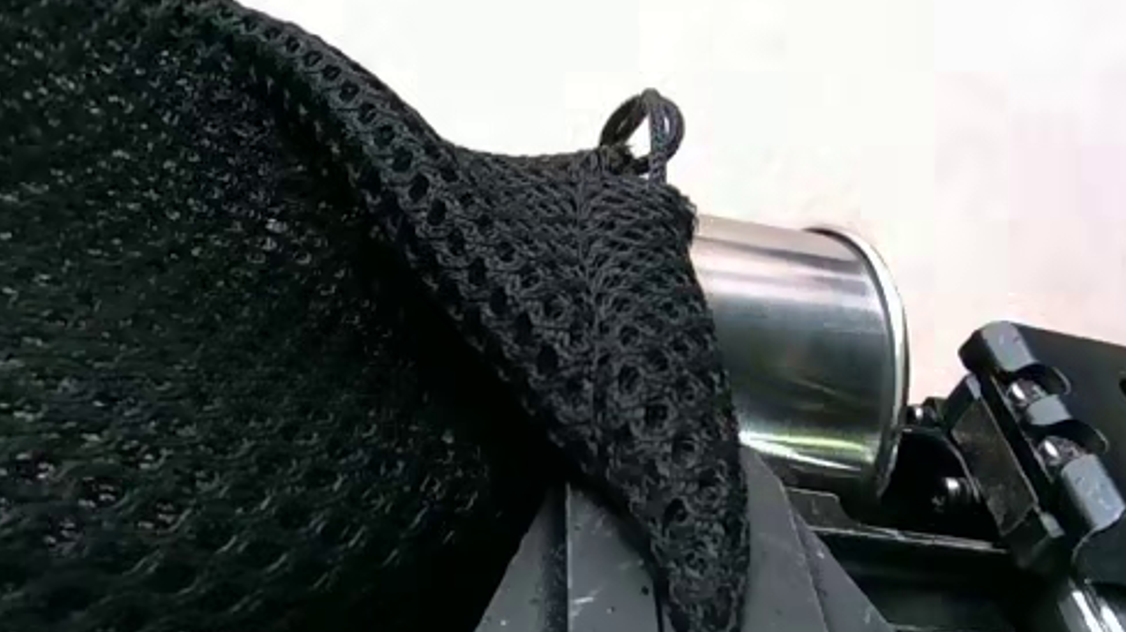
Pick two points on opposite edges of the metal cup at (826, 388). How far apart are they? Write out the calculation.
Actual size ~ 3.6 cm
Edges: (782, 228), (857, 500)
Apparent size = sqrt((857 - 782)**2 + (500 - 228)**2) = 282 px
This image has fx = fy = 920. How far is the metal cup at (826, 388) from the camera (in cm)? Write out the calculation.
Depth = focal length * actual size / apparent size = 920 * 3.6 / 282 = 11.7 cm
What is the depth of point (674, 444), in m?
0.071
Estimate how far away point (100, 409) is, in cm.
7.4
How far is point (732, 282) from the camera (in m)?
0.108
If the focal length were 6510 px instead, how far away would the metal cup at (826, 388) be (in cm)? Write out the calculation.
Depth = focal length * actual size / apparent size = 6510 * 3.6 / 282 = 83.1 cm
